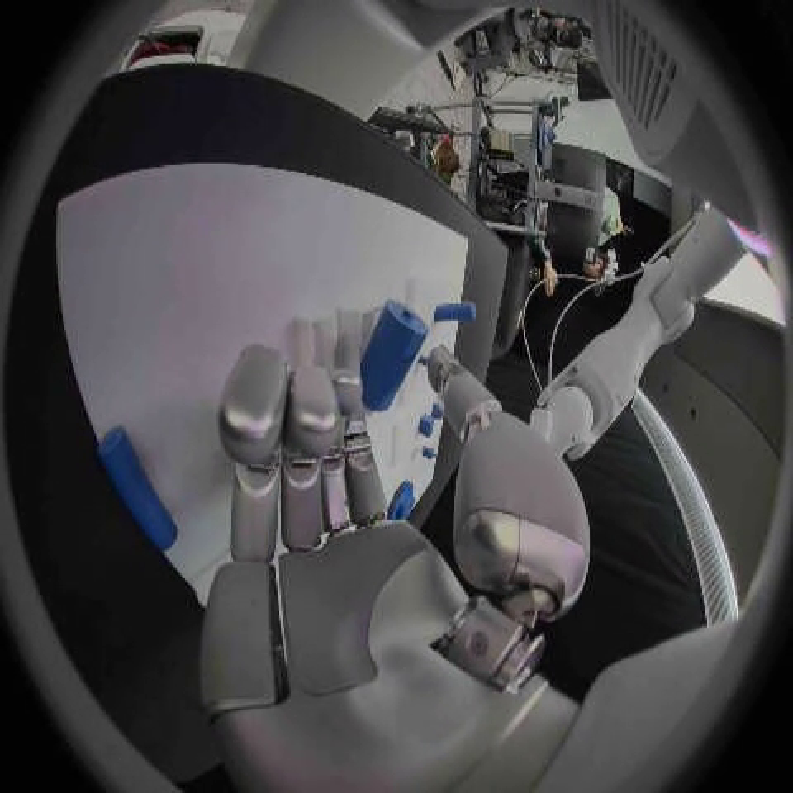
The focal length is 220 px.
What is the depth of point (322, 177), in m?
0.101
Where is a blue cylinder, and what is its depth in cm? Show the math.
Position in the image: (397, 337)
Edges: (366, 348), (410, 368)
Size in pixels = √((410 − 366)² + (368 − 348)²) = 48 px
True size ≈ 3.2 cm
Depth = focal length × true size / size in pixels = 220 × 3.2 / 48 = 14.7 cm
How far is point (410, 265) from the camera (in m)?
0.187
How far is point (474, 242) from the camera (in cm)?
31.2
